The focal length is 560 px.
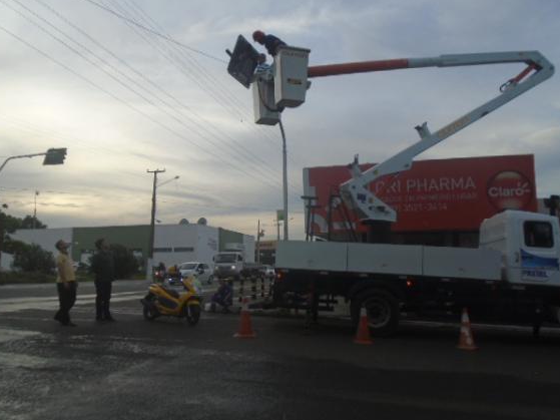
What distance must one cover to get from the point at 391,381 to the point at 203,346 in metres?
3.45

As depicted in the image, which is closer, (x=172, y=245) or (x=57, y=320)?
(x=57, y=320)

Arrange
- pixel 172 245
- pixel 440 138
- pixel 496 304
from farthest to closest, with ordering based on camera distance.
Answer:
pixel 172 245, pixel 440 138, pixel 496 304

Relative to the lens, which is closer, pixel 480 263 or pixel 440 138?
pixel 480 263

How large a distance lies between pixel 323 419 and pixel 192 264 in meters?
33.5

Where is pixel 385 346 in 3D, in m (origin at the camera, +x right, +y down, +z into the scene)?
(1.85, 2.40, 9.95)

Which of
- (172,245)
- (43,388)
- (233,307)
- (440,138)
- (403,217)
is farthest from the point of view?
(172,245)

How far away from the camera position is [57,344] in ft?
29.8

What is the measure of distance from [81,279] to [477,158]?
1339 inches

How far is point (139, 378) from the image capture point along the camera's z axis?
6867 mm

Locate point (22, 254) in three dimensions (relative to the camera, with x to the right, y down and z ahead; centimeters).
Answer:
(-2057, 352, 4475)

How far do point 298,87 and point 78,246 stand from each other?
224ft

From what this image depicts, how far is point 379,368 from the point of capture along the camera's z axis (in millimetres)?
7900

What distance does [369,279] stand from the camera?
36.9 ft

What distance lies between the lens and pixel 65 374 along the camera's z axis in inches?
275

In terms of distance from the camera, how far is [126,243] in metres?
71.4

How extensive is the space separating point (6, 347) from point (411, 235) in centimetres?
1826

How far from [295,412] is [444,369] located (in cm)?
323

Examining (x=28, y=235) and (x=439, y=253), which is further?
(x=28, y=235)

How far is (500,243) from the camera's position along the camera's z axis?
1177 cm

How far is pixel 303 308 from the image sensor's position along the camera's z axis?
1162 centimetres

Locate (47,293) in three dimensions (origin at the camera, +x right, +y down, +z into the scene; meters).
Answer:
(-9.56, 3.42, 23.06)

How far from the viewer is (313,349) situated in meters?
9.38
